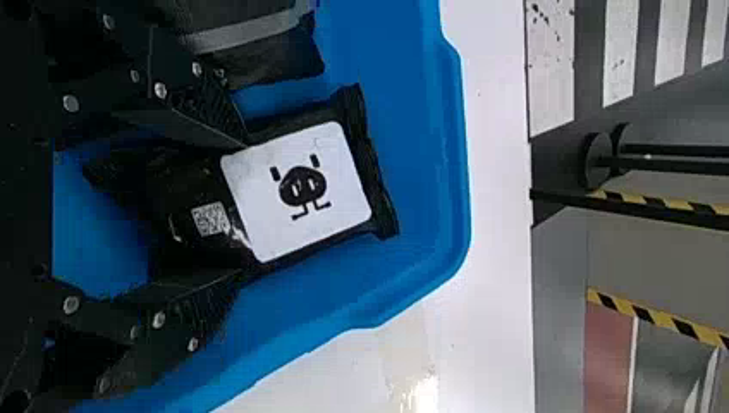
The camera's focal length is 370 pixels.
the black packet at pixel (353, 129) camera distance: 0.21 meters
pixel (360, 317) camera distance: 0.18 meters
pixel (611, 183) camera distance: 2.21 meters
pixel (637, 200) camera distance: 1.96 meters
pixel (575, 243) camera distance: 2.14 meters
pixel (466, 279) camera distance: 0.34 meters
